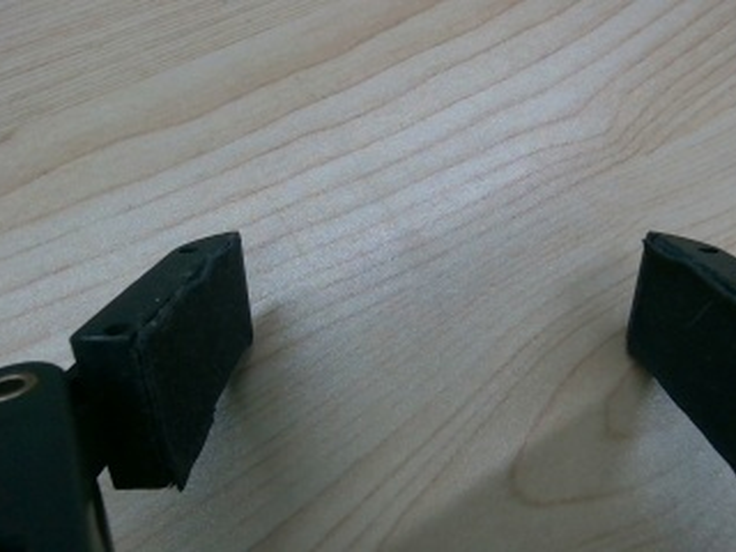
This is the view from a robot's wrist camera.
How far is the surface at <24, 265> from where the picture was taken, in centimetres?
11.4
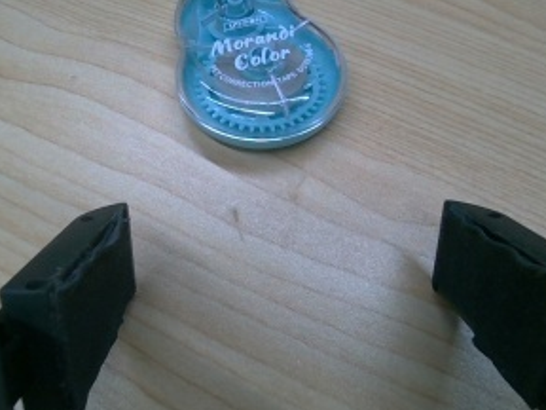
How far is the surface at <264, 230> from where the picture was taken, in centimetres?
11.1
